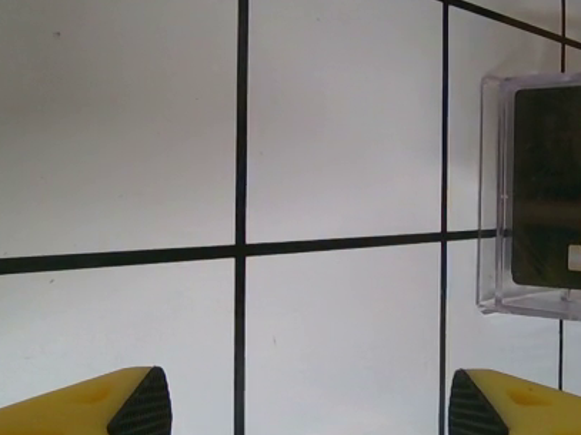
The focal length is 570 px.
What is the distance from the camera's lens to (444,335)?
23.8 centimetres

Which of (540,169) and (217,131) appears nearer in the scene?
(217,131)

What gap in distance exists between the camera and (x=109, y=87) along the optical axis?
0.488ft

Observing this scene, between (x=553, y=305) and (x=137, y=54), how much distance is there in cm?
21.2

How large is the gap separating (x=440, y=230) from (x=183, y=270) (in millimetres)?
117

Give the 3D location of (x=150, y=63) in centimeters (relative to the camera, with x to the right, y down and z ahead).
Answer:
(-3.9, -4.3, 15.5)

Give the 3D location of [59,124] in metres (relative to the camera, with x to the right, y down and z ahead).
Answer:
(-0.058, -0.023, 0.142)

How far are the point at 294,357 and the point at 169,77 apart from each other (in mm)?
98

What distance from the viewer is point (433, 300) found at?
0.233 m

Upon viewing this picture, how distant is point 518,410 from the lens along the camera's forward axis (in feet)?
0.246

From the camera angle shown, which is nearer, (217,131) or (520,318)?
(217,131)

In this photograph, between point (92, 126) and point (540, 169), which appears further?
point (540, 169)

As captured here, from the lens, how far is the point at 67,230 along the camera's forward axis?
144mm

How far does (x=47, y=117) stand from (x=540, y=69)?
0.237 meters

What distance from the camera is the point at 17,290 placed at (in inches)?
5.44

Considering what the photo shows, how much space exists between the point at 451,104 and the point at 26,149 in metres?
0.168

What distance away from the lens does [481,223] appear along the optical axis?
252mm

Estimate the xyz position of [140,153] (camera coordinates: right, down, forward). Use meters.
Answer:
(-0.041, -0.018, 0.155)

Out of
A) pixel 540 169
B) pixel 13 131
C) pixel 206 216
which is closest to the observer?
pixel 13 131

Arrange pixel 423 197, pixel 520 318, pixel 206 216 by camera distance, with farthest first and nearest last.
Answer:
pixel 520 318 → pixel 423 197 → pixel 206 216

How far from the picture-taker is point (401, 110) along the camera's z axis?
0.712 feet

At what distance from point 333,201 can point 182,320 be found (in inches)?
2.63

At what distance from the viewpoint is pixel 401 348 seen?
0.729 feet
